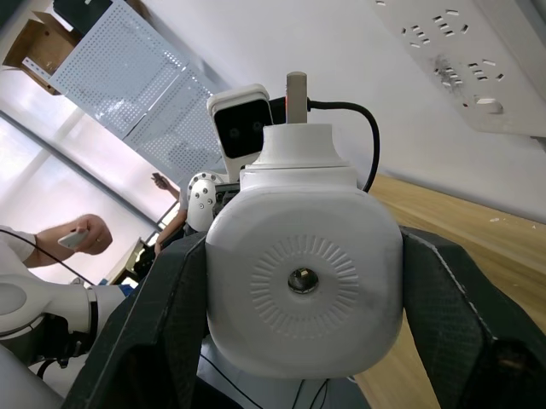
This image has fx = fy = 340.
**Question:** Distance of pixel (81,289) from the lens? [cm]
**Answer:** 35.6 centimeters.

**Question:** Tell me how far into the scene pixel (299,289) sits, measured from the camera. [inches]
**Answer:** 3.7 inches.

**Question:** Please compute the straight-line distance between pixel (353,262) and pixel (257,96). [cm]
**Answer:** 17.3 centimeters.

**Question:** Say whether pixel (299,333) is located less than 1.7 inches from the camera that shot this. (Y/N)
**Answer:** N.

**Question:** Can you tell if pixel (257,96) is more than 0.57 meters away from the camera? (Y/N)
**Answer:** N.

